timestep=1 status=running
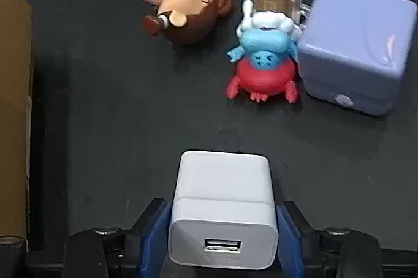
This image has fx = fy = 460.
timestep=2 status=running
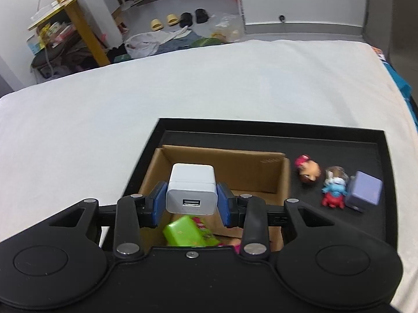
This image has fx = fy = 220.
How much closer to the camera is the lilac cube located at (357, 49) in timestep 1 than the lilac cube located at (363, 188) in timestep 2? 3.5 cm
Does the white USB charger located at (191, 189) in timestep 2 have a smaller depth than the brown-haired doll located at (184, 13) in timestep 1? Yep
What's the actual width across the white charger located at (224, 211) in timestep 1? 2.9 cm
